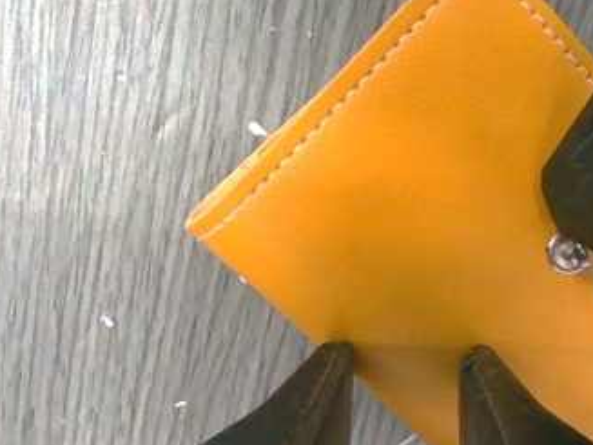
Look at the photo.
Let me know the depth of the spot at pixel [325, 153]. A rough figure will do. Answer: It's 13 centimeters away.
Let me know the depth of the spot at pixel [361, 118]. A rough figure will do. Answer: It's 13 centimeters away.
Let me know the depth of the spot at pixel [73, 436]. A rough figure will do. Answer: It's 17 centimeters away.
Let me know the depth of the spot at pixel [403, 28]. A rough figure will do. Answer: It's 12 centimeters away.
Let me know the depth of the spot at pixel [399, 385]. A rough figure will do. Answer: It's 15 centimeters away.
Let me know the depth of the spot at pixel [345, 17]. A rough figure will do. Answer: It's 15 centimeters away.
